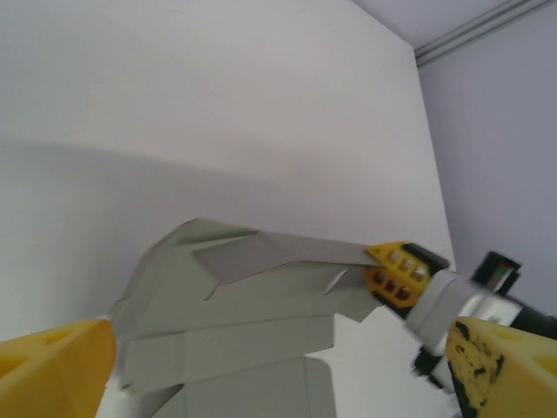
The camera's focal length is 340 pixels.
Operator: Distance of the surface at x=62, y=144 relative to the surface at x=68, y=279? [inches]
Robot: 3.6 in
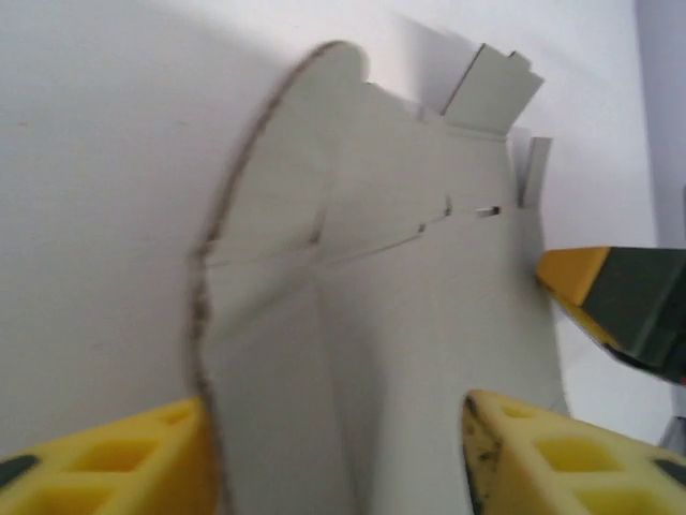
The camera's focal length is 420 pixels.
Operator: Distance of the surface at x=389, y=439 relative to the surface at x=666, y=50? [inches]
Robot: 28.5 in
